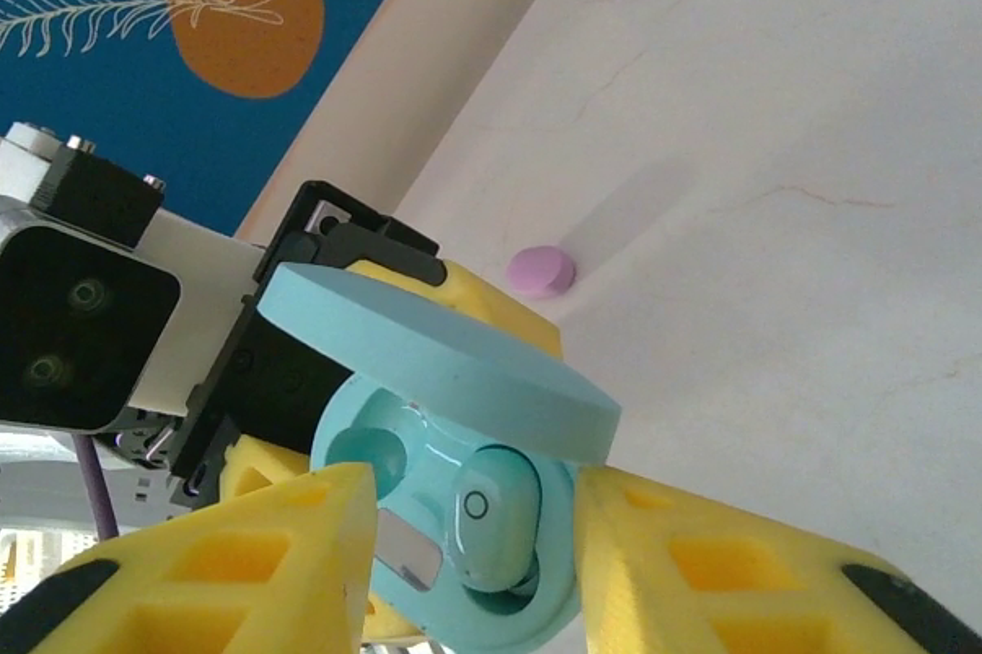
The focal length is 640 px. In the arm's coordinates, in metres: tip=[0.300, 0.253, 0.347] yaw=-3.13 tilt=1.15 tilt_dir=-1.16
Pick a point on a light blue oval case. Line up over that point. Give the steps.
Light blue oval case: at (474, 575)
Where the gripper would land: (483, 496)
Offset right in the picture ≈ -0.004 m
Offset up in the picture ≈ -0.010 m
Picture right, in the arm's axes = (cos(yaw), sin(yaw)) = (cos(-3.13), sin(-3.13)) = (-1.000, -0.012)
Picture up, in the arm's axes = (-sin(yaw), cos(yaw)) = (0.012, -1.000)
Move = offset right × picture right + offset up × picture up = -0.004 × (-1.000, -0.012) + (-0.010) × (0.012, -1.000) = (0.004, 0.010) m
Target = tip + move = (0.300, 0.253) + (0.004, 0.010) = (0.304, 0.263) m
Length of the move = √(0.004² + 0.010²) = 0.011 m
Lined up before moving (within 0.02 m)? 0.011 < 0.02, so yes
